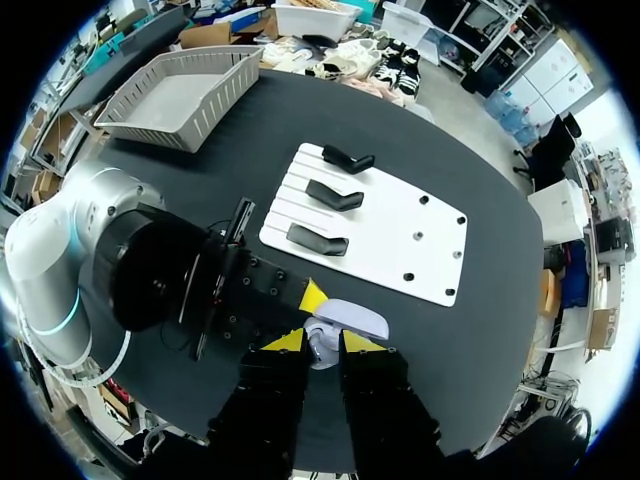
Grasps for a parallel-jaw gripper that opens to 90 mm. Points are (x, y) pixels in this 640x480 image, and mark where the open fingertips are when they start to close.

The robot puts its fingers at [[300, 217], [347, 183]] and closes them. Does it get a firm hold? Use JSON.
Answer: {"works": true}

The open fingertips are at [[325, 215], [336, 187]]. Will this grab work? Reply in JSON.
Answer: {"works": true}

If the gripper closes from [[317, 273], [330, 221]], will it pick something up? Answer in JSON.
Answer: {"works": true}

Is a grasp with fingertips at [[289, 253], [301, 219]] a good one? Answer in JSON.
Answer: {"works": true}

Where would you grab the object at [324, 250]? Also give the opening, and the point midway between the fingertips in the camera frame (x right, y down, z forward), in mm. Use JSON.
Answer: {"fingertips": [[309, 260], [320, 227]], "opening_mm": 43, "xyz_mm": [-11, -8, 253]}

